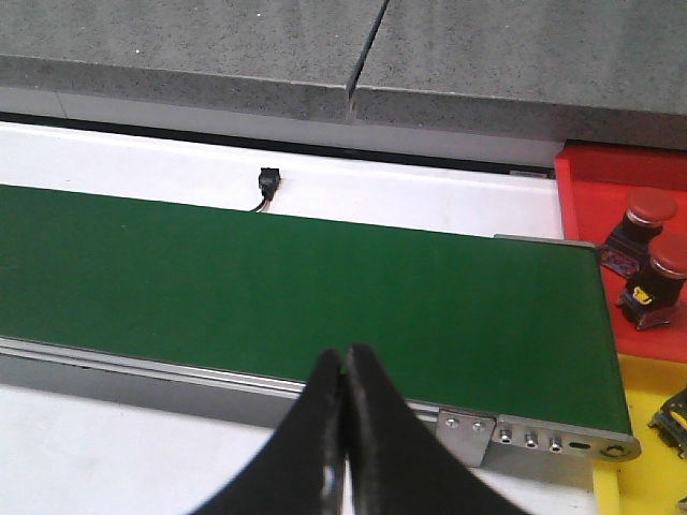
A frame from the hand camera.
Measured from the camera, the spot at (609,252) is 465 millimeters away.
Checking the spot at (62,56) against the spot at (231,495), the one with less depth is the spot at (231,495).
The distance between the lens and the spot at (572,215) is 484 millimeters.
